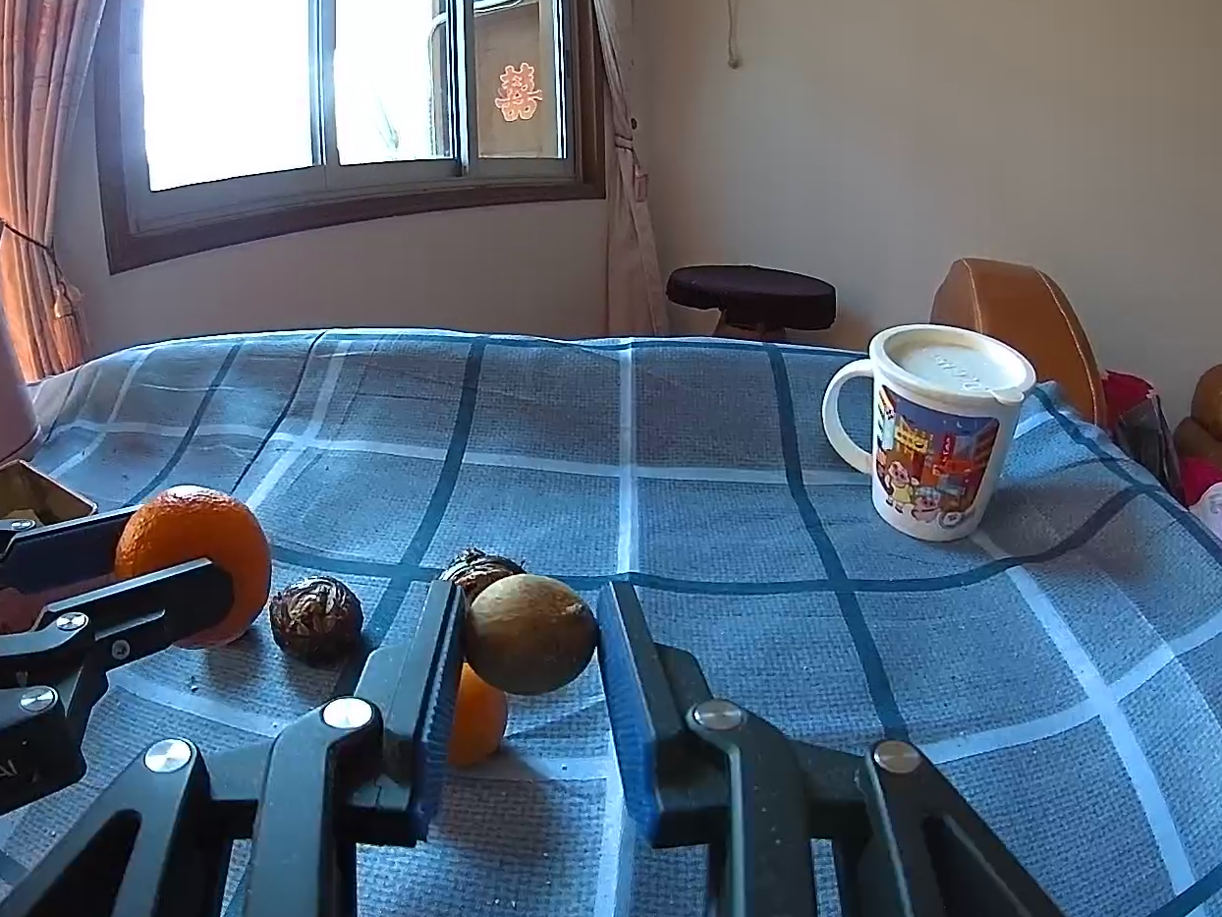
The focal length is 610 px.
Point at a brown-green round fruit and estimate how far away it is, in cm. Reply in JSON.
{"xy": [527, 632], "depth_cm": 11.1}
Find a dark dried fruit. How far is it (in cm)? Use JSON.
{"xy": [313, 618], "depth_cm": 22.0}
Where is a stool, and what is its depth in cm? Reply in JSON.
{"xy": [761, 304], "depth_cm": 182.8}
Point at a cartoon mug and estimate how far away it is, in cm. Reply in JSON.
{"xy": [947, 388], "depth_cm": 23.6}
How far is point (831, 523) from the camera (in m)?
0.304
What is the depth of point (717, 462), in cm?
35.5
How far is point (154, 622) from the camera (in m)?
0.115
